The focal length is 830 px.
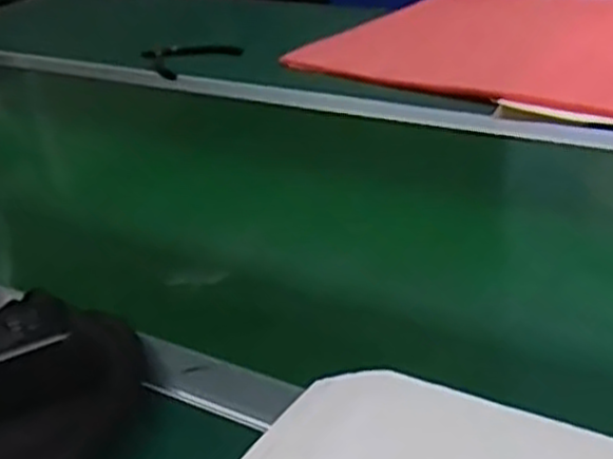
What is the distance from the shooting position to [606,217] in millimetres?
1390

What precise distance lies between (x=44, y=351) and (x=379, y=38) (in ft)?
2.568

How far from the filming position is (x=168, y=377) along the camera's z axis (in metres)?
0.559

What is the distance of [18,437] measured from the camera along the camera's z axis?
49.5cm

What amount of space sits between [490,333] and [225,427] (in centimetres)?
113.2

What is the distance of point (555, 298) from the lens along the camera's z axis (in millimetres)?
1472

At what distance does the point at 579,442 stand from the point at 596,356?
3.611 ft

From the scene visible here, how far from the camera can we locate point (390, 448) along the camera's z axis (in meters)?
0.462

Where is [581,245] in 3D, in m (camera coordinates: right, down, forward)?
(0.484, 0.028, 1.425)

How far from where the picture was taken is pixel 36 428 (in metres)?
0.498

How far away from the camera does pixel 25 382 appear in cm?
52.5

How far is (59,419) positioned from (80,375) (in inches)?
1.32

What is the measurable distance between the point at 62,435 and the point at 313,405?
0.476 ft

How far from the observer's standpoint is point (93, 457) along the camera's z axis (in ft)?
1.581

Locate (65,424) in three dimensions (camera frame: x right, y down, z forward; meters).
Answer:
(-0.139, 0.114, 0.499)

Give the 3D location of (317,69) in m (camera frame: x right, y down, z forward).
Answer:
(0.016, -0.210, 1.117)

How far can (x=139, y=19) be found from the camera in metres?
1.515

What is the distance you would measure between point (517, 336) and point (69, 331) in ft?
3.771
